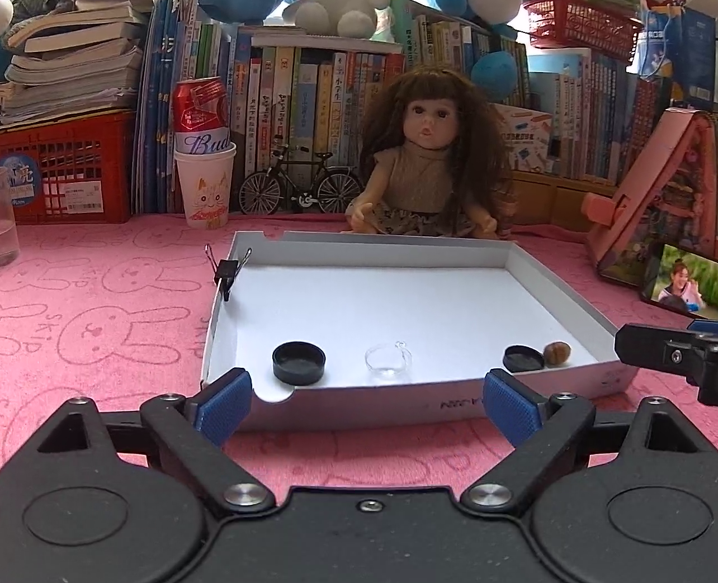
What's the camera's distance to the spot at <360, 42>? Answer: 19.4 in
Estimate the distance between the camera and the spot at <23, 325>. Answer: 10.2 in
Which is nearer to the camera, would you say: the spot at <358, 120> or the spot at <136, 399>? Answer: the spot at <136, 399>
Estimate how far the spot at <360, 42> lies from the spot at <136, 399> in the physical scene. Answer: 19.8 in
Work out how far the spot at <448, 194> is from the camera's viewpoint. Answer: 19.5 in
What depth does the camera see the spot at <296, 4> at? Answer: 20.6 in
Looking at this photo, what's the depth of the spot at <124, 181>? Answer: 18.9 in
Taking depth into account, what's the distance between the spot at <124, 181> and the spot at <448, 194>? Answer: 16.7 in
